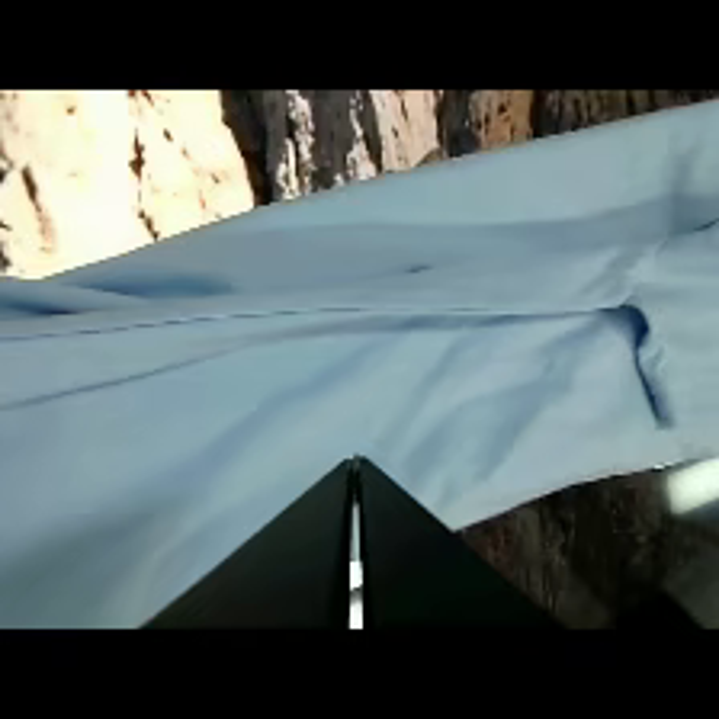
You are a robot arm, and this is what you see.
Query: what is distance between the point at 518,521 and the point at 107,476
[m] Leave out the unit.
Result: 0.223
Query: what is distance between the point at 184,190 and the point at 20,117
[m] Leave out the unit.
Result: 0.066
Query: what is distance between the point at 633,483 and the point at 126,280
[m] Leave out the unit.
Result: 0.305
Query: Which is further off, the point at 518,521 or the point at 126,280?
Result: point at 518,521
